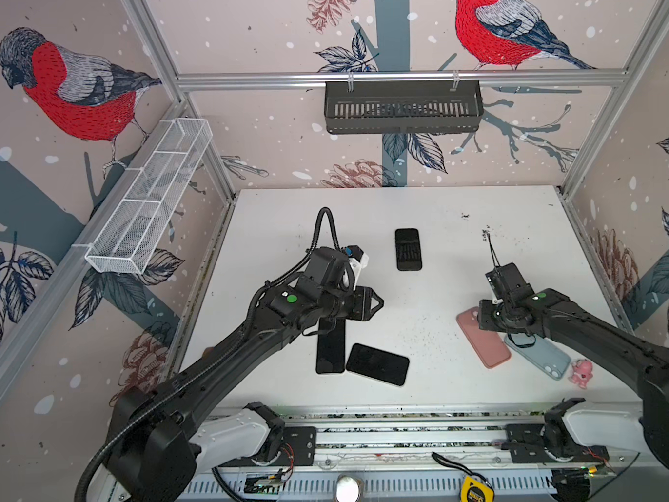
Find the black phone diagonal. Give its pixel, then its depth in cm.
(409, 257), 105.3 cm
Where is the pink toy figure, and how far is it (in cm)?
(581, 375), 81.5 cm
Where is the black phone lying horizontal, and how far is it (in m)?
(377, 368), 0.832 m
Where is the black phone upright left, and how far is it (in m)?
(331, 351), 0.878 m
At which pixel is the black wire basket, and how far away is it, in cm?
(352, 107), 95.6 cm
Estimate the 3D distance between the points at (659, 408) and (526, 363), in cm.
45.2
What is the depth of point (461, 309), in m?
0.96
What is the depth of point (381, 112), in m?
1.07
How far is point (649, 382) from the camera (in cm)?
42.6
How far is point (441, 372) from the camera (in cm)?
85.3
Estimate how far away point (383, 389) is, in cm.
83.3
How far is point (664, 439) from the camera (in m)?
0.43
